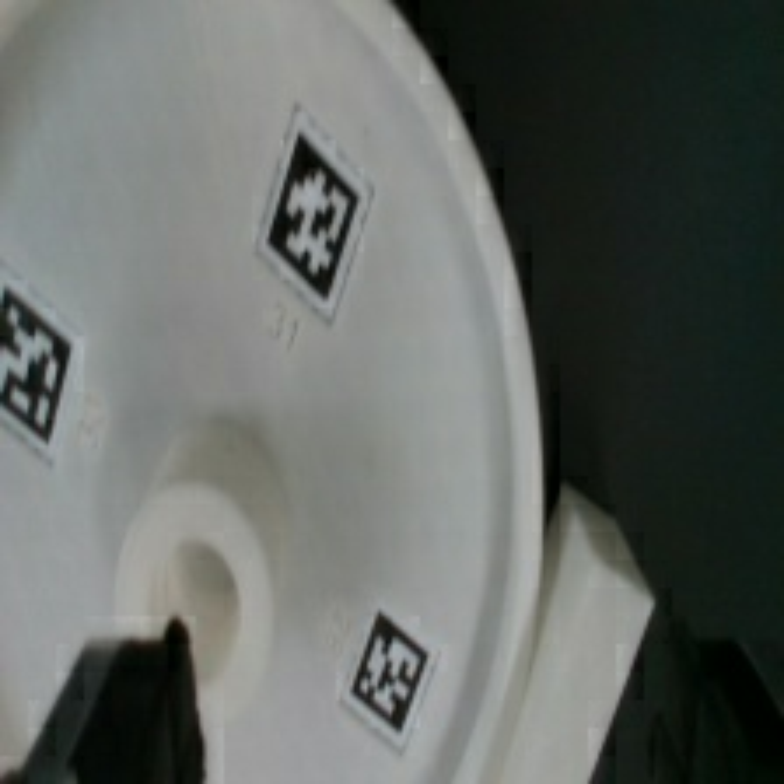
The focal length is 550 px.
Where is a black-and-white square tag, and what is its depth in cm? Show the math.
Pixel: (320, 204)
Edges: (269, 200), (363, 227)
Apparent span = √((363 − 269)² + (227 − 200)²) = 98 px
Real span ≈ 2.8 cm
Depth = focal length × real span ÷ apparent span = 550 × 2.8 ÷ 98 = 15.7 cm
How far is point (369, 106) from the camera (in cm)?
15.7
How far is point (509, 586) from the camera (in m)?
0.181
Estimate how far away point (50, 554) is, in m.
0.178
